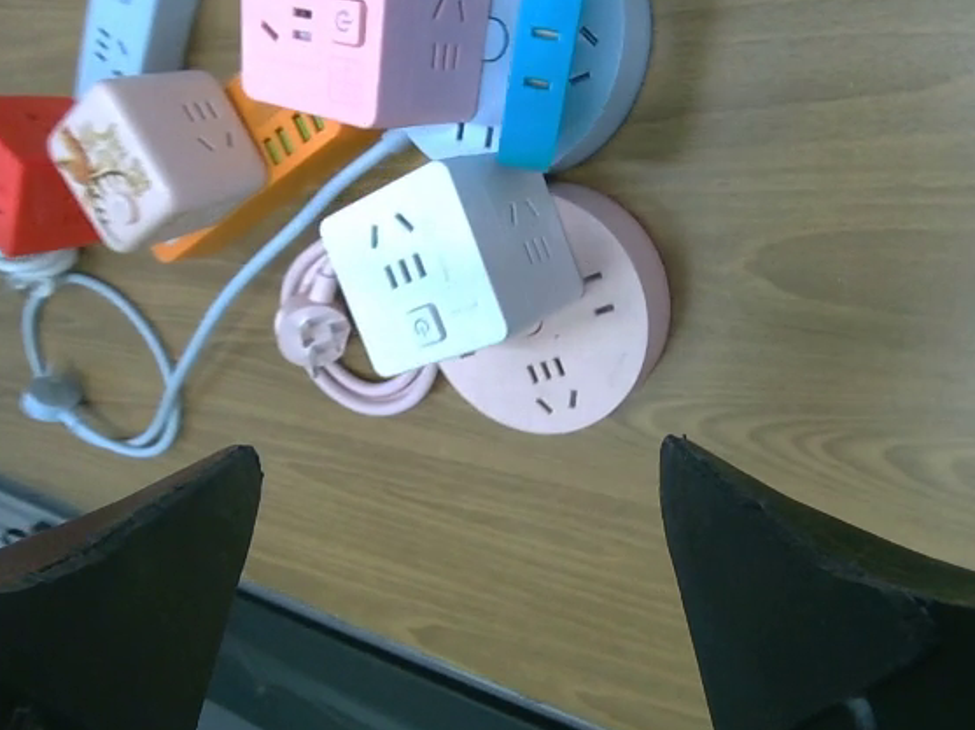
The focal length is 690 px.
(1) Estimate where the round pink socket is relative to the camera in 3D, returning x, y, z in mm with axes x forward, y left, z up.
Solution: (275, -30, -5)
